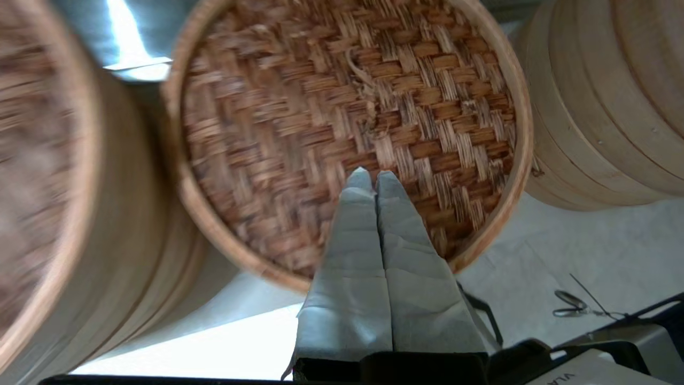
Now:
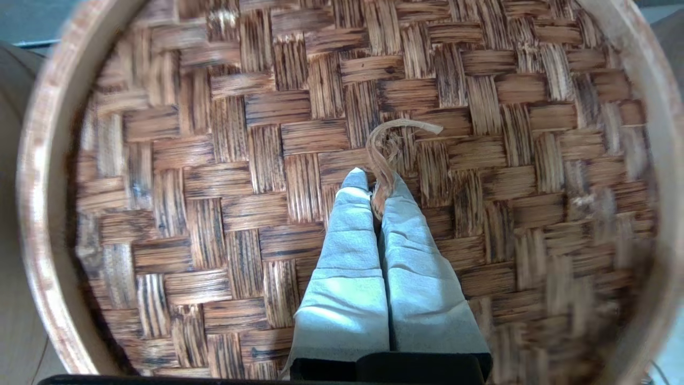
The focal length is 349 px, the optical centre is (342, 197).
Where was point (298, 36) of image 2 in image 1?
[300, 35]
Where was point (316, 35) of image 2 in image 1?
[310, 33]
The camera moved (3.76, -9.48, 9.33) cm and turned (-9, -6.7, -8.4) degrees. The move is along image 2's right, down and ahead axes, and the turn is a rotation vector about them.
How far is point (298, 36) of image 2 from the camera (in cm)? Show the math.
Match in image 1: (300, 35)
Lens distortion: small
With the camera's turn undone = (300, 35) rotated by (9, 6.7, 8.4) degrees = (369, -39)
Shift in y = -39 - 36 = -75 px
Pixels from centre = -39 - 197 = -236 px
Depth = (focal length * move down - pixels from centre * move ahead) / shift = (349 * (-9.48) - (-236) * 9.33) / (-75) = (-3308.52 - (-2201.88)) / (-75) = -1106.64 / (-75) = 14.8 cm
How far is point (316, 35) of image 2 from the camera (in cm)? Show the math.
Match in image 1: (310, 33)
Lens distortion: small
With the camera's turn undone = (310, 33) rotated by (9, 6.7, 8.4) degrees = (381, -40)
Shift in y = -40 - 35 = -75 px
Pixels from centre = -40 - 197 = -237 px
Depth = (focal length * move down - pixels from centre * move ahead) / shift = (349 * (-9.48) - (-237) * 9.33) / (-75) = (-3308.52 - (-2211.21)) / (-75) = -1097.31 / (-75) = 14.6 cm
